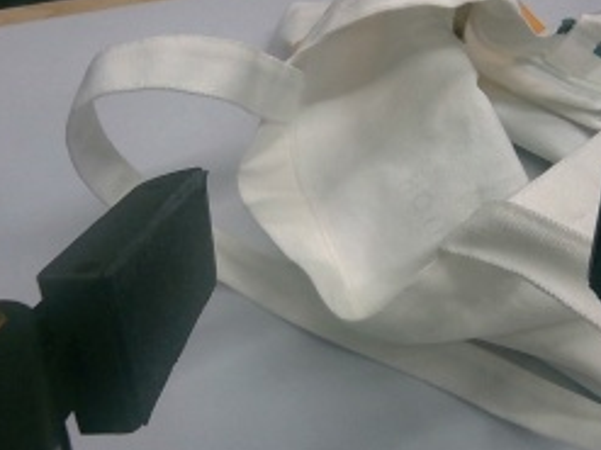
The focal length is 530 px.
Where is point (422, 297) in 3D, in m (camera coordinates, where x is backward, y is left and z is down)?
(-0.183, -0.043, 0.026)

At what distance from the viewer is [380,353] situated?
0.764ft

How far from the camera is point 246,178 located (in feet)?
0.77

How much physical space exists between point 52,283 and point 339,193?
17.8cm

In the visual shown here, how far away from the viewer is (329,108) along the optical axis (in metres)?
0.26

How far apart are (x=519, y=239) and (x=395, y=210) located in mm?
76

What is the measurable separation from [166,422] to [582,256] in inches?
6.62

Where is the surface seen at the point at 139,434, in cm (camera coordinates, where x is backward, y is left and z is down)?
(-21.5, 6.1, 8.1)

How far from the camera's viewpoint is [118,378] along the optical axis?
0.08m

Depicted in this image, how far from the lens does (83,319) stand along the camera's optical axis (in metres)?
0.07

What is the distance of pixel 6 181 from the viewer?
0.30 meters

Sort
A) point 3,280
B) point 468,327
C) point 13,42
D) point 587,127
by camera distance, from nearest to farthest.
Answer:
point 468,327
point 3,280
point 587,127
point 13,42

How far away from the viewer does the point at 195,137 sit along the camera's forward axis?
0.33 m

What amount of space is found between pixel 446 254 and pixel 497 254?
0.02m

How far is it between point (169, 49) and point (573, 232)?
0.15 m

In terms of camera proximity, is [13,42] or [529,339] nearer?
[529,339]

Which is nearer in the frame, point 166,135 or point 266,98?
point 266,98

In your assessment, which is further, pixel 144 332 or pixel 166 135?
pixel 166 135

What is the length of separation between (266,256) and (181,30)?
0.747ft

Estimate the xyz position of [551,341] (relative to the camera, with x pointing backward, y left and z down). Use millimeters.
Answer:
(-194, -97, 45)

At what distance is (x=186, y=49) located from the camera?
0.19 metres

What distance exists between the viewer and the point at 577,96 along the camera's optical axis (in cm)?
30.5

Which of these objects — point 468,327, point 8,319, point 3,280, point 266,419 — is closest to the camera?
point 8,319
